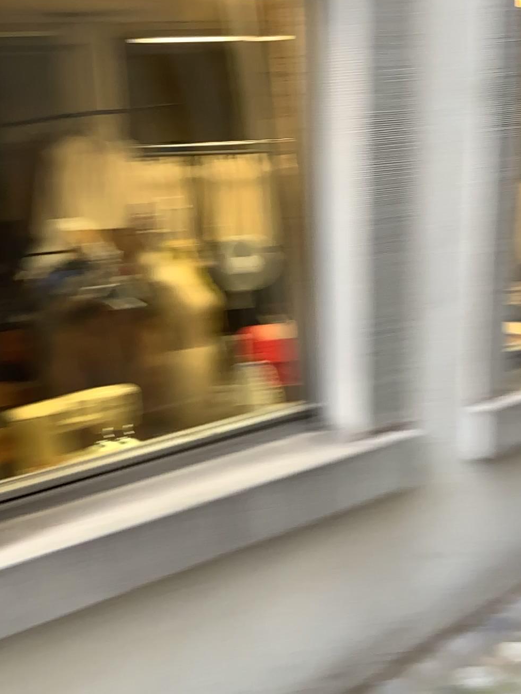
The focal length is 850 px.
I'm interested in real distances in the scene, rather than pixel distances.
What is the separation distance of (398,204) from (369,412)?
1.63 feet

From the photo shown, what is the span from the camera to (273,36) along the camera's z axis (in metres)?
1.85

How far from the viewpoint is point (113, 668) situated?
5.66ft

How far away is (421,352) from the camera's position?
2101 mm

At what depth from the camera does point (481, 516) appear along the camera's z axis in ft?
7.85

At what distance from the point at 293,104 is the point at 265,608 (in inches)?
43.9

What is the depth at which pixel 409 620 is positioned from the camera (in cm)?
226

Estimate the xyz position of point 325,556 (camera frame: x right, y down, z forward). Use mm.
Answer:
(156, 498, 2034)

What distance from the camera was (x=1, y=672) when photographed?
5.18ft

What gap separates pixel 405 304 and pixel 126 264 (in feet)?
7.28

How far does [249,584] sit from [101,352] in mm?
1937

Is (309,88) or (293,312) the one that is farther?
(293,312)

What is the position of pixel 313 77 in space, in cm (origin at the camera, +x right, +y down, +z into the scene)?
(11, -56, 174)

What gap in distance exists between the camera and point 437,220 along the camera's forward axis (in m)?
2.04

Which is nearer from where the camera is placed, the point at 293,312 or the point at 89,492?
the point at 89,492

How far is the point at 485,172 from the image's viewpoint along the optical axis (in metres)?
2.15

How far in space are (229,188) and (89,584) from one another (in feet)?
3.11

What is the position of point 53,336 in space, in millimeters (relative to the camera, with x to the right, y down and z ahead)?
(-875, -44, 3661)

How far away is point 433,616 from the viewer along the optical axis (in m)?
2.30

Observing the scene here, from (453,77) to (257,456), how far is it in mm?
987
